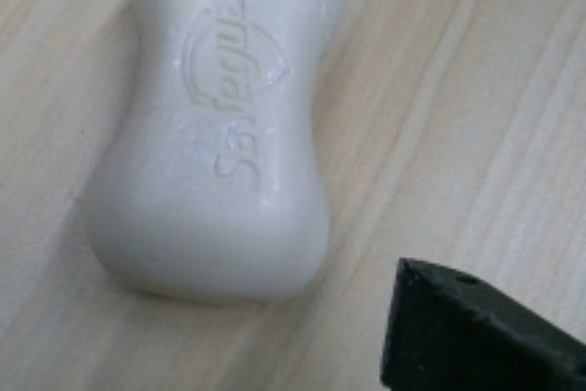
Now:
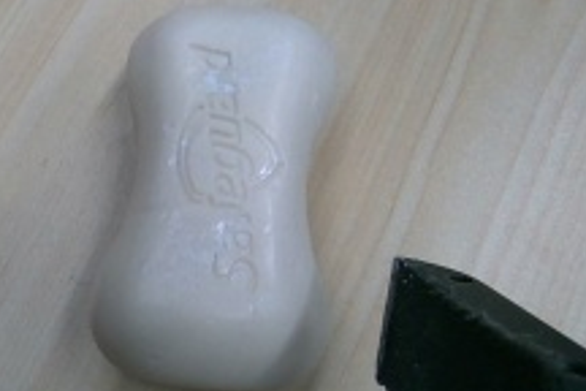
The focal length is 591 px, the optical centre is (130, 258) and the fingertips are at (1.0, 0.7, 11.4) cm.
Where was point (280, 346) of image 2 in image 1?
[281, 248]
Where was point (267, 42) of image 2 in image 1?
out of view
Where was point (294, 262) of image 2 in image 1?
[297, 165]
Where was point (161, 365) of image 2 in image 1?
[158, 267]
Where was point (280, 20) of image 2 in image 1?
out of view
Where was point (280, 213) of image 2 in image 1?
[285, 117]
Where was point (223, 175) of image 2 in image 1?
[228, 78]
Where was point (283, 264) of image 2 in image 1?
[286, 167]
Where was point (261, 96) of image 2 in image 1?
[270, 2]
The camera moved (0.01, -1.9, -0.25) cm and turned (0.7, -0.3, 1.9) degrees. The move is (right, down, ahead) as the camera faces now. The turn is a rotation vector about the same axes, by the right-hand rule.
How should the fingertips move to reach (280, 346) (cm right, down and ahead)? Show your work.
In image 1: (281, 248)
Lens distortion: small
Without the rotation = (281, 248) rotated by (-0.7, 0.3, -1.9) degrees = (284, 250)
Disparity in y = 250 - 346 = -96 px
Pixels from centre = 250 - 258 = -8 px
Depth = (focal length × move down - pixels from centre × move ahead) / disparity = (591 × (-1.9) - (-8) × (-0.25)) / (-96) = (-1122.9 - 2) / (-96) = -1124.9 / (-96) = 11.7 cm
Right of the camera = (x - centre x) × depth / focal length = (280 - 130) × 11.7 / 591 = 3.0 cm
Down from the camera = (y - centre y) × depth / focal length = (346 - 258) × 11.7 / 591 = 1.7 cm
From the fingertips = (right, down, depth) - fingertips = (3.0, 1.7, 11.7) - (1.0, 0.7, 11.4) = (2.0, 1.0, 0.3) cm
Between the fingers? maybe
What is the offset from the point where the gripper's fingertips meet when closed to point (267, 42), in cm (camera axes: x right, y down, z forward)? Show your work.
In image 1: out of view, so can't triangulate
Depth ≈ 13.4 cm
Right of the camera = (x - centre x) × depth / focal length = (267 - 130) × 13.4 / 591 = 3.1 cm
Down from the camera = (y - centre y) × depth / focal length = (42 - 258) × 13.4 / 591 = -4.9 cm
From the fingertips = (right, down, depth) - fingertips = (3.1, -4.9, 13.4) - (1.0, 0.7, 11.4) = (2.1, -5.6, 2.0) cm
Between the fingers? no
